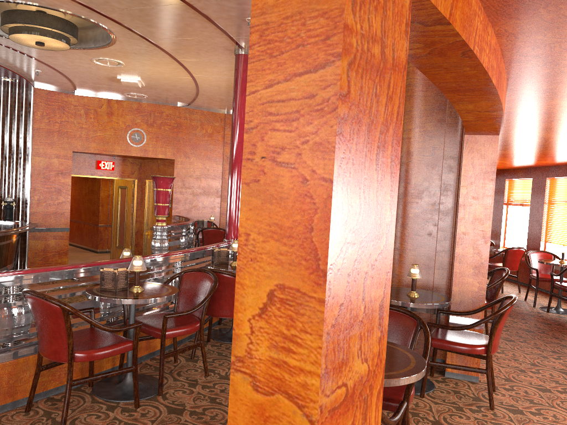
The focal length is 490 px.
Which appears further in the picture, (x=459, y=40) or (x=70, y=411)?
(x=70, y=411)

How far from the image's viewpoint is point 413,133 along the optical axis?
4.54m

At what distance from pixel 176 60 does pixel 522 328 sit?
18.6ft

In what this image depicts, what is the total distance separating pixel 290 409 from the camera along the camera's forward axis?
1.12 metres

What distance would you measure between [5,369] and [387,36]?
306 centimetres

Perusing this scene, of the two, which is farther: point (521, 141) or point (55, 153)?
point (55, 153)

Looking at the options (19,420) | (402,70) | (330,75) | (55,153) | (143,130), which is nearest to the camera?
(330,75)

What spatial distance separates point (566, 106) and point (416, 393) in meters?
2.44

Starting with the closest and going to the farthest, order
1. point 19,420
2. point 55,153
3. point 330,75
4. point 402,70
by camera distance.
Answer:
point 330,75
point 402,70
point 19,420
point 55,153

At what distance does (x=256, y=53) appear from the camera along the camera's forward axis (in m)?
1.18

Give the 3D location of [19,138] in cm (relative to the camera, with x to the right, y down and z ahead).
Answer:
(-487, -150, 906)

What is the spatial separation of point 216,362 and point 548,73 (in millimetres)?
3241

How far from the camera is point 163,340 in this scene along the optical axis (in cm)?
346

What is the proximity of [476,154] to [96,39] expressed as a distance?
4912mm

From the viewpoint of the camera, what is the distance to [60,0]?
475cm

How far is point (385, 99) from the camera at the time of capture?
1.22 meters

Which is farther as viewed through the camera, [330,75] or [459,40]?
[459,40]

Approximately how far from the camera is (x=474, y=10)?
181 cm

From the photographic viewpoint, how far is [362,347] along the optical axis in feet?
4.02

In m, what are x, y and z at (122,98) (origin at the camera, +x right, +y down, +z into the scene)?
(-3.26, -2.45, 9.93)

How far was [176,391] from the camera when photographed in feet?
11.6

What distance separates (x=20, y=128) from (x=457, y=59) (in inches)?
357

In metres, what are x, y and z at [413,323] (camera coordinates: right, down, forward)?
(0.78, 0.63, 2.97)
